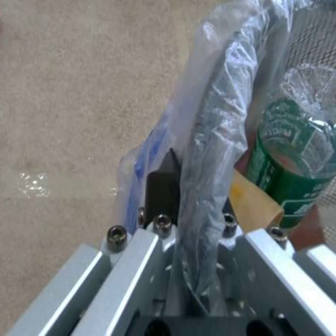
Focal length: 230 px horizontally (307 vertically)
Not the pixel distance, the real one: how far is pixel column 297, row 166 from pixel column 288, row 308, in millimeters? About 95 mm, straight-line.
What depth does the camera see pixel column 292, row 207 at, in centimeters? 16.0 cm.
